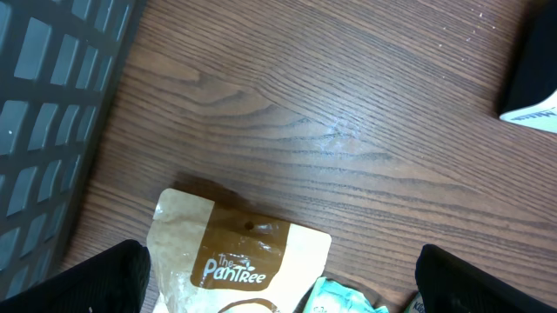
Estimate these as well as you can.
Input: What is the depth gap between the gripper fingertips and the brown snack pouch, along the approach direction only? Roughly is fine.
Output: 10 centimeters
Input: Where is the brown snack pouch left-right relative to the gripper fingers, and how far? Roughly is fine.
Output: 3 centimeters left
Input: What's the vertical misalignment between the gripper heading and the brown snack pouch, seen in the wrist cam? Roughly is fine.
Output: 10 centimeters down
